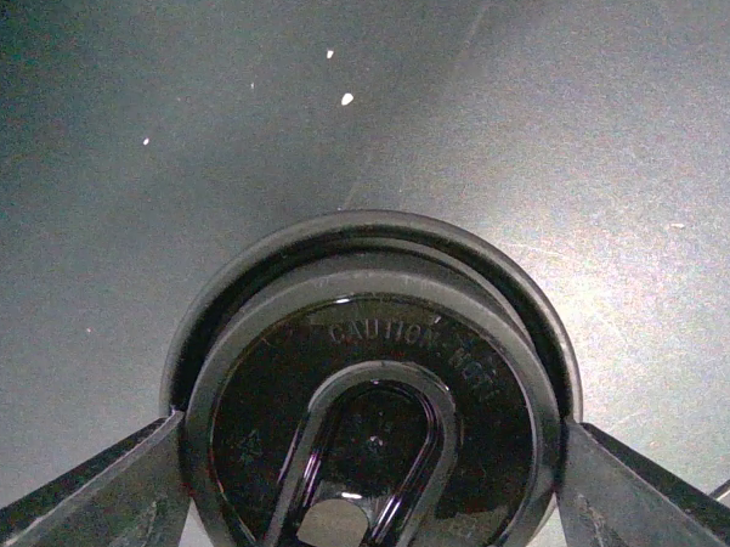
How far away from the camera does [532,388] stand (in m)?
0.087

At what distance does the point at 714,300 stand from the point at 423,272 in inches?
6.56

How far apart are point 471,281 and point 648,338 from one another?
13.7cm

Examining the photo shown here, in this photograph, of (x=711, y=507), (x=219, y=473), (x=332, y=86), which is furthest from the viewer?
(x=332, y=86)

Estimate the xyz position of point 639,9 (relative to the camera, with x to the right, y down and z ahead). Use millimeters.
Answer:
(101, -97, 174)

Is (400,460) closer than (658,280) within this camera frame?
Yes

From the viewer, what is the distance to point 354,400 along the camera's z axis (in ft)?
0.301

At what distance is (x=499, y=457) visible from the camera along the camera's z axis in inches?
3.54

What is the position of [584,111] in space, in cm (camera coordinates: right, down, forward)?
(8.4, -6.2, 18.0)

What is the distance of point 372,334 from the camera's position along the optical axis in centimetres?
8.7

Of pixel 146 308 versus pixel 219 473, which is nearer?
pixel 219 473

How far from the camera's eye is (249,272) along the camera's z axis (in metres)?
0.099

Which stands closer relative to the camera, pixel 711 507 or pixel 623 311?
pixel 711 507

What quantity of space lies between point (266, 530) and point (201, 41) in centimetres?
17.1

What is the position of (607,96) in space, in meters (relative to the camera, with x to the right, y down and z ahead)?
(0.092, -0.067, 0.179)

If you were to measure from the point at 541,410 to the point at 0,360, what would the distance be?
22.4 cm

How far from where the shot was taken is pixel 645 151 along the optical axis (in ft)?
0.595

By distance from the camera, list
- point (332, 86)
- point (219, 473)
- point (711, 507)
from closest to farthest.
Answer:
point (711, 507)
point (219, 473)
point (332, 86)

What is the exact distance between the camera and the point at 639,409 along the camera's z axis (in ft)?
0.643

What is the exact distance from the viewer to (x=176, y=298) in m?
0.198

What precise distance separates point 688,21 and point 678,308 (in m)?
0.108

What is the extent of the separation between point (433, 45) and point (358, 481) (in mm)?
155

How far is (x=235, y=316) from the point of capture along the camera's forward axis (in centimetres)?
9.1
